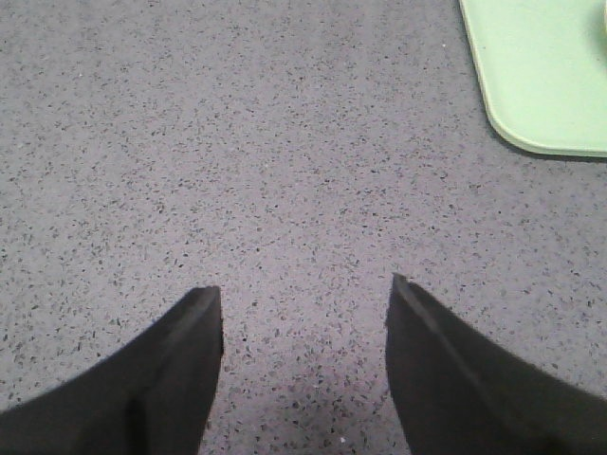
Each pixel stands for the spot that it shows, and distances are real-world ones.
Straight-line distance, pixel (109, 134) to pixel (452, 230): 23.0 centimetres.
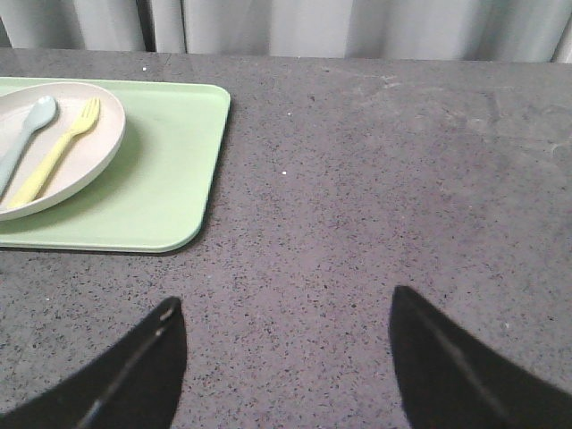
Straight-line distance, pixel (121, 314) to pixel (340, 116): 33.2 centimetres.
